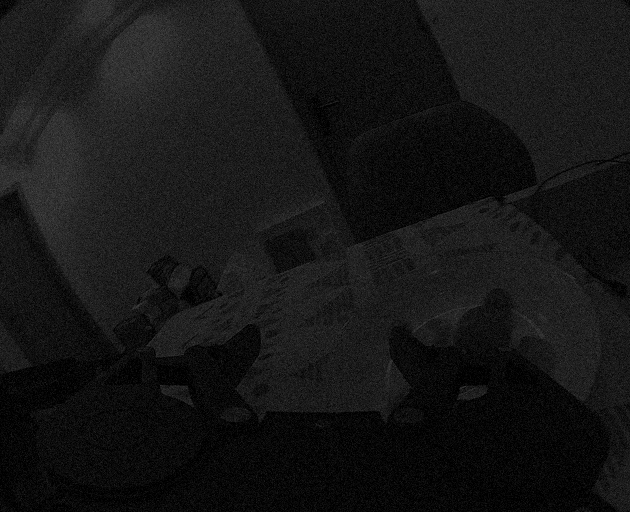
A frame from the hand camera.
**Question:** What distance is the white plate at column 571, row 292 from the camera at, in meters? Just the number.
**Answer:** 0.16

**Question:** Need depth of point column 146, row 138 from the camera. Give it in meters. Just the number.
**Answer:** 1.53

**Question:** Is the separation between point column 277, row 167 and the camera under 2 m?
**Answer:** Yes.

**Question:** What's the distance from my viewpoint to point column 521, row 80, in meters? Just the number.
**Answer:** 0.74

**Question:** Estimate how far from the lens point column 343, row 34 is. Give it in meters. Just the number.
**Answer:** 1.24

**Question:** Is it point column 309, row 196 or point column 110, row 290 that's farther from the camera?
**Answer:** point column 110, row 290

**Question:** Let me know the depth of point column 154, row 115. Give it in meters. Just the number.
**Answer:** 1.47

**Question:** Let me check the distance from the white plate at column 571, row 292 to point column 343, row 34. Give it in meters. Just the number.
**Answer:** 1.65

